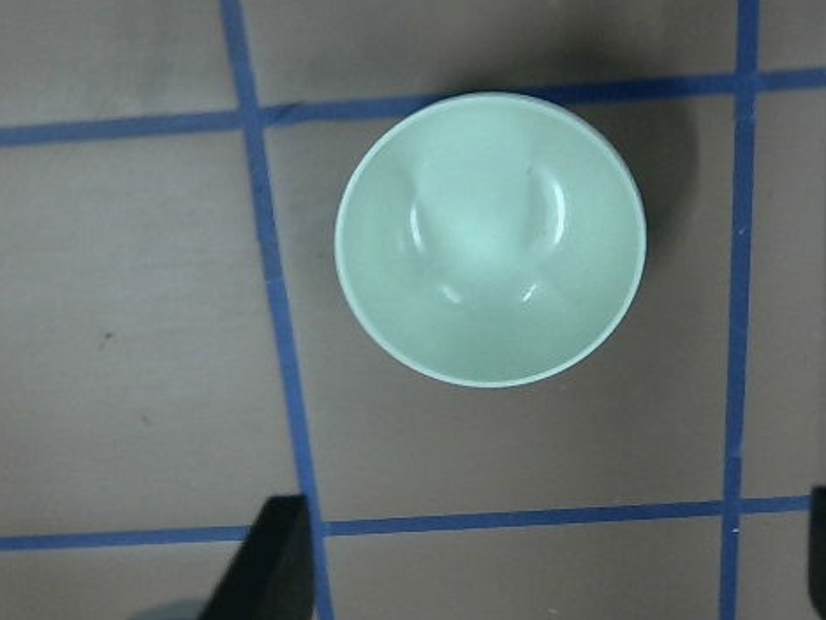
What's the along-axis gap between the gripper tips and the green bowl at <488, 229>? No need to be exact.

10 inches.

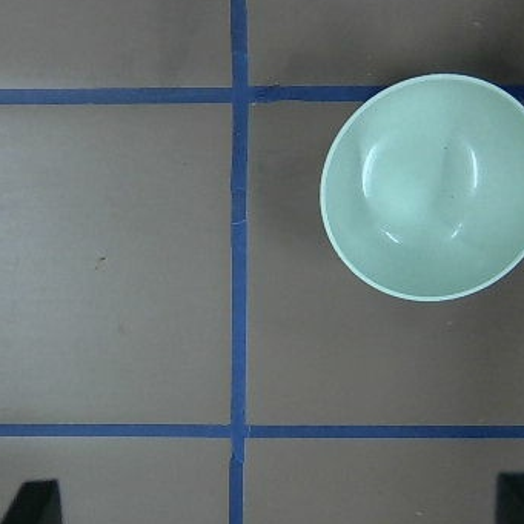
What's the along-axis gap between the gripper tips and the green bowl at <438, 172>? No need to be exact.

13 inches.

